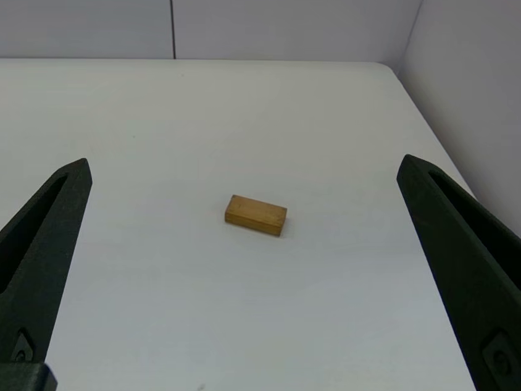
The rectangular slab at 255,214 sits 37.1 cm from the camera.
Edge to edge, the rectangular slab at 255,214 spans 2.9 cm.
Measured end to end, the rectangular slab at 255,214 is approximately 5.5 cm.
